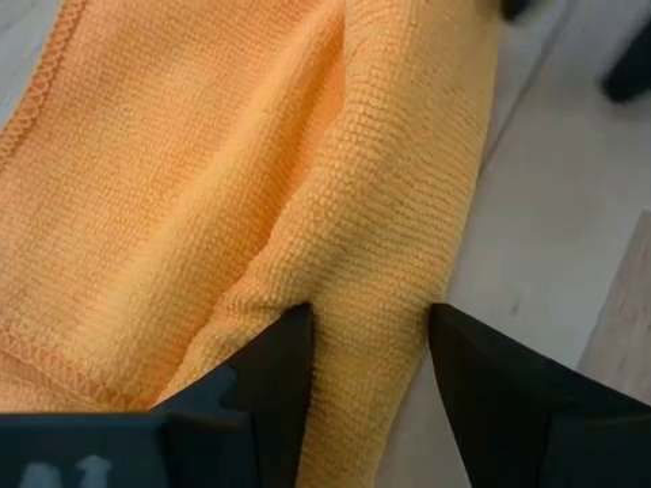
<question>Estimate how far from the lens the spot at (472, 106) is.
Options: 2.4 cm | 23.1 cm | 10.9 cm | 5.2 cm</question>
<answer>10.9 cm</answer>
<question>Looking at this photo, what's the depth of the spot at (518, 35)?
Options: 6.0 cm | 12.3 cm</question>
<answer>12.3 cm</answer>
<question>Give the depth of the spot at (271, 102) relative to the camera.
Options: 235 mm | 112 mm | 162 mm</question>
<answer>112 mm</answer>
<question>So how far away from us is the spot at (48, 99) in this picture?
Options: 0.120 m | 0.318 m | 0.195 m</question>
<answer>0.120 m</answer>
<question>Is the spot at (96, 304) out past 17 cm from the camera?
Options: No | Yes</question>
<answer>No</answer>
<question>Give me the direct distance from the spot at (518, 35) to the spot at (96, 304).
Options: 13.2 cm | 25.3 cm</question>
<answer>13.2 cm</answer>
